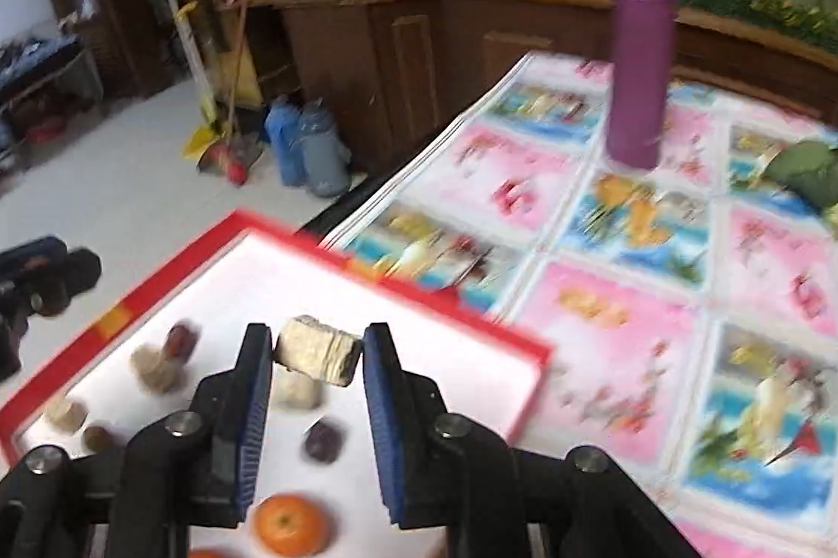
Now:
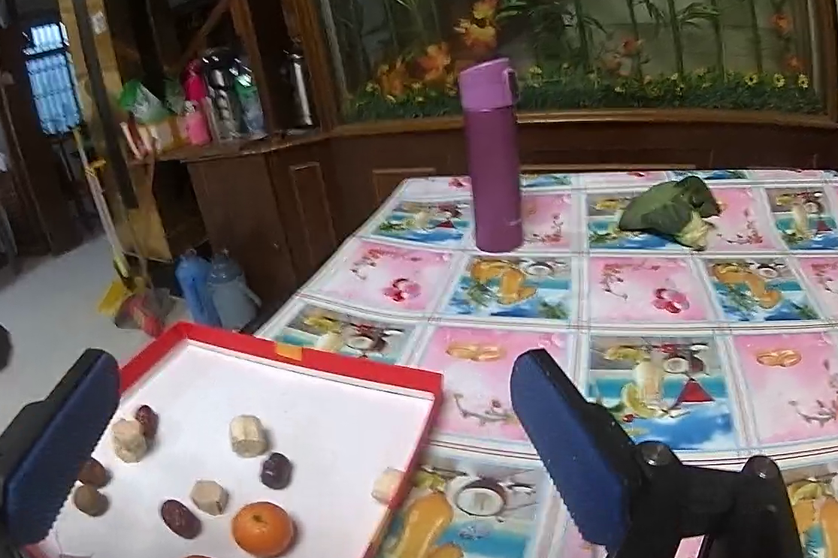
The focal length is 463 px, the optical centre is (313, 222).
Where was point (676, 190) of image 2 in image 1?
[830, 157]
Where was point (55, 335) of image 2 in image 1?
[135, 182]
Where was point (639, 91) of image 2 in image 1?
[776, 14]
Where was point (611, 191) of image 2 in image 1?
[757, 130]
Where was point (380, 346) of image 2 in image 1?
[478, 274]
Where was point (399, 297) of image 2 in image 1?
[508, 209]
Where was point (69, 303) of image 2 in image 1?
[153, 148]
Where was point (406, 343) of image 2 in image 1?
[510, 277]
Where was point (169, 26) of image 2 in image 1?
out of view
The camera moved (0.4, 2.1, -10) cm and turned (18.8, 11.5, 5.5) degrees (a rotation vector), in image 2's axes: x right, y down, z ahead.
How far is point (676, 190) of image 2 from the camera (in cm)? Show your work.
Same point in image 1: (830, 157)
Lens distortion: too large to triangulate
Depth ≈ 42.9 cm
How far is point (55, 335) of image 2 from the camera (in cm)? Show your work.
Same point in image 1: (135, 182)
Lens distortion: too large to triangulate
Depth ≈ 215.9 cm
